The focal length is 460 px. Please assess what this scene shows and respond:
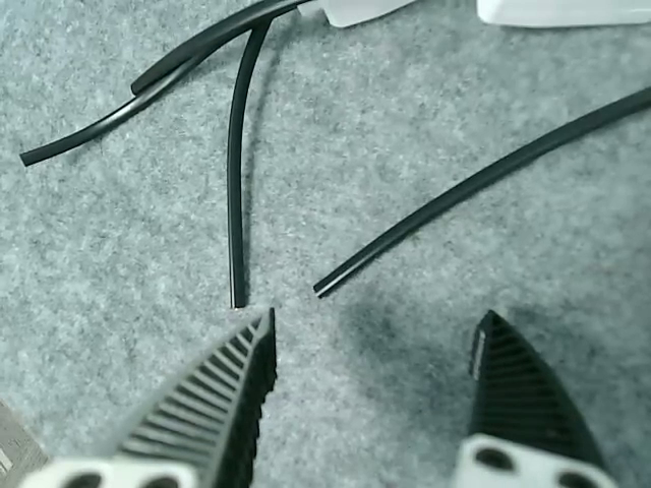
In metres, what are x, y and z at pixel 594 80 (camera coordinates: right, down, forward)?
(0.076, -0.046, 0.129)

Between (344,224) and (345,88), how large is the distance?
4.6cm

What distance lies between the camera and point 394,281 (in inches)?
5.57

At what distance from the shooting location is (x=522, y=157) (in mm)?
130

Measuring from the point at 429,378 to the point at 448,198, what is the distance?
5.3 cm

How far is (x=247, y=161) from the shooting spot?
6.46 inches

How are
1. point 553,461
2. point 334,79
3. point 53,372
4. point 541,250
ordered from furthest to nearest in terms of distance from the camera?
point 53,372
point 334,79
point 541,250
point 553,461

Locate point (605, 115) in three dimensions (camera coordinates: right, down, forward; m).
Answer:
(0.076, -0.035, 0.124)

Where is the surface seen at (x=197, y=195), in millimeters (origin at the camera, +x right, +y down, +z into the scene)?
(-46, -18, 170)

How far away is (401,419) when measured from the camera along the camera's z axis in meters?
0.136

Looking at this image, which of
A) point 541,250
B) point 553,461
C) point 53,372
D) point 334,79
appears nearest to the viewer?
point 553,461

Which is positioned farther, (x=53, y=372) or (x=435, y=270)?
(x=53, y=372)

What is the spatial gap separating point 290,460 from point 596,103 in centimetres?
13.9

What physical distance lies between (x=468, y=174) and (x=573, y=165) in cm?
2.8

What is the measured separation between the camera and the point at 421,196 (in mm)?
142

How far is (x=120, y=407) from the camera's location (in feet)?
0.559

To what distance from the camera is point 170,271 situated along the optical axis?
0.170 metres

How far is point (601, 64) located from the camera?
0.129 meters

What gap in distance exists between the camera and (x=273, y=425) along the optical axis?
0.149 m

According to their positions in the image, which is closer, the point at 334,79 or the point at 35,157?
the point at 334,79

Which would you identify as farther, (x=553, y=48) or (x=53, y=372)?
(x=53, y=372)

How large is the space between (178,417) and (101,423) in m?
0.111

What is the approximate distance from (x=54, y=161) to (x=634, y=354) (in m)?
0.219
